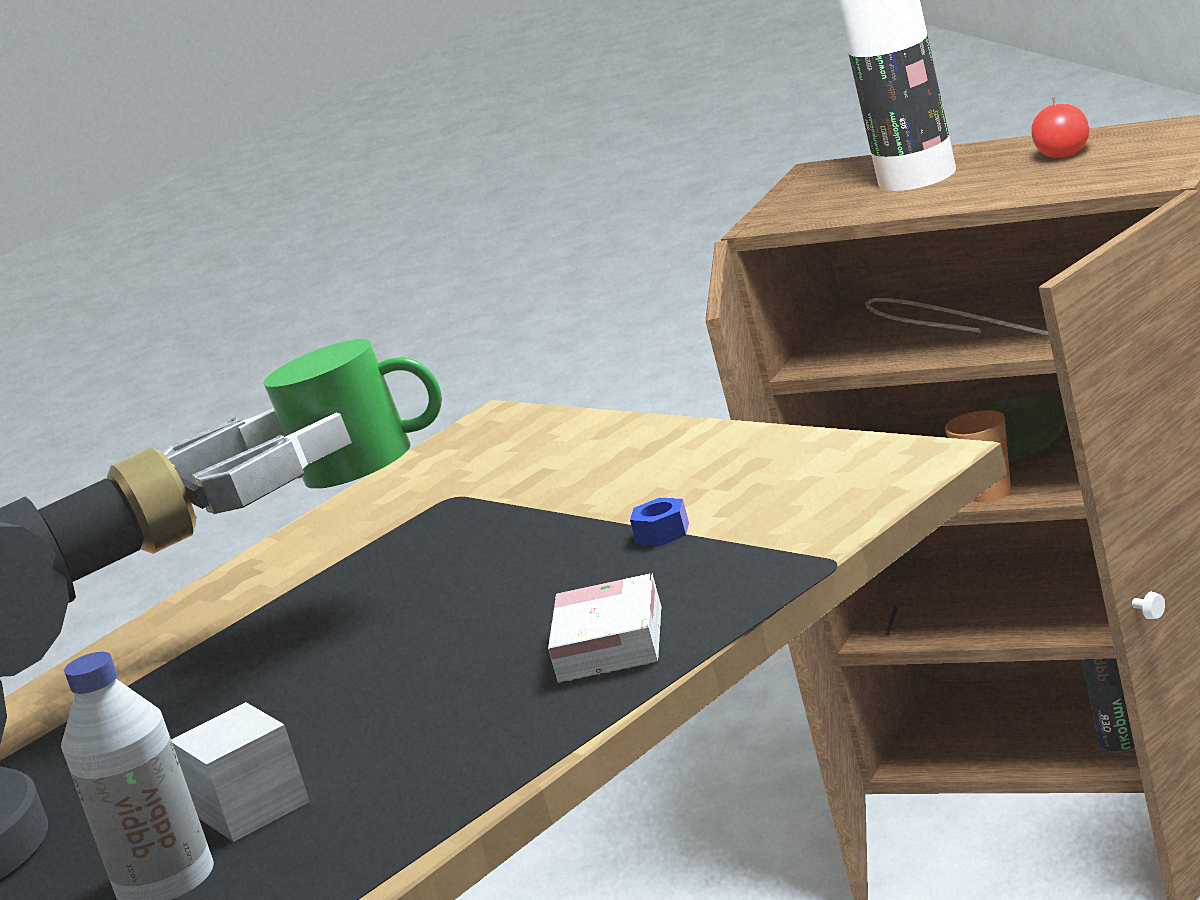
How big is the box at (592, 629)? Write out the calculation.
Actual size: about 7.7 cm
Opposite edges: (549, 639), (660, 616)
Size in pixels = sqrt((660 - 549)^2 + (639 - 616)^2) = 113 px
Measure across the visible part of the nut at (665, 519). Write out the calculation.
Actual size: about 4.2 cm
Opposite edges: (632, 529), (686, 514)
Size in pixels = sqrt((686 - 632)^2 + (529 - 514)^2) = 56 px
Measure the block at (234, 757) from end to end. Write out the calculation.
Actual size: about 7.9 cm
Opposite edges: (214, 718), (267, 823)
Size in pixels = sqrt((267 - 214)^2 + (823 - 718)^2) = 118 px
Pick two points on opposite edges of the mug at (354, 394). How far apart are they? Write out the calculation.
Actual size: about 10.1 cm
Opposite edges: (334, 344), (384, 466)
Size in pixels = sqrt((384 - 334)^2 + (466 - 344)^2) = 132 px
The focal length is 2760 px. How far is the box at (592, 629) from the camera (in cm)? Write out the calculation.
Distance = focal length * actual size / size in pixels = 2760 * 7.7 / 113 = 188.1 cm
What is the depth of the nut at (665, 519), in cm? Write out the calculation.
Distance = focal length * actual size / size in pixels = 2760 * 4.2 / 56 = 207.0 cm
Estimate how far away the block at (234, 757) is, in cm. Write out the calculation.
Distance = focal length * actual size / size in pixels = 2760 * 7.9 / 118 = 184.8 cm
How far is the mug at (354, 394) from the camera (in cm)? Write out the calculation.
Distance = focal length * actual size / size in pixels = 2760 * 10.1 / 132 = 211.2 cm
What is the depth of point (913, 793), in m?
3.255
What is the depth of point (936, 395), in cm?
329.2
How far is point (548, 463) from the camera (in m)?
2.264
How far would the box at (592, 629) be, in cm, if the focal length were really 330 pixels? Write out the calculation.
Distance = focal length * actual size / size in pixels = 330 * 7.7 / 113 = 22.5 cm
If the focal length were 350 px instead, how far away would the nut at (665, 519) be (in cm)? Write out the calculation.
Distance = focal length * actual size / size in pixels = 350 * 4.2 / 56 = 26.2 cm
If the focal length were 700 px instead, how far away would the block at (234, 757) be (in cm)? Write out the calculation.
Distance = focal length * actual size / size in pixels = 700 * 7.9 / 118 = 46.9 cm
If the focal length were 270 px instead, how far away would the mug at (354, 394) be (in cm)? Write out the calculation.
Distance = focal length * actual size / size in pixels = 270 * 10.1 / 132 = 20.7 cm
